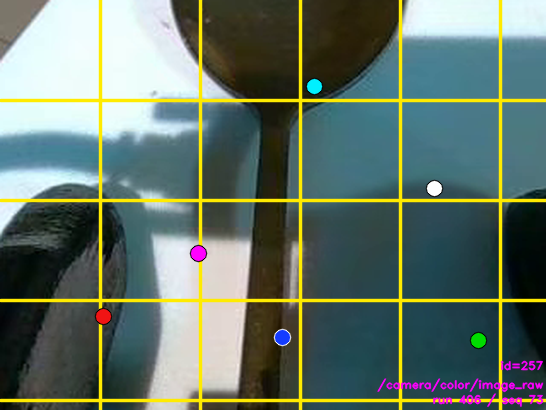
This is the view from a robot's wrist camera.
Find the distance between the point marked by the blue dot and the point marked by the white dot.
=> 3.3 cm
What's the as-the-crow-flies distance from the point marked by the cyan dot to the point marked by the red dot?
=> 4.9 cm
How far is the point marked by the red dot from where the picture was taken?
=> 9.4 cm
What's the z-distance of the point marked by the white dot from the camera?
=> 10.7 cm
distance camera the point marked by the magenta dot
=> 10.4 cm
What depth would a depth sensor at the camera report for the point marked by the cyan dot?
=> 11.3 cm
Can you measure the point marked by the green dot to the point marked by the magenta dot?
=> 4.1 cm
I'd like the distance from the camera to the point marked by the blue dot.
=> 9.4 cm
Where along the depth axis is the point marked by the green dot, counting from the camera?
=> 9.7 cm
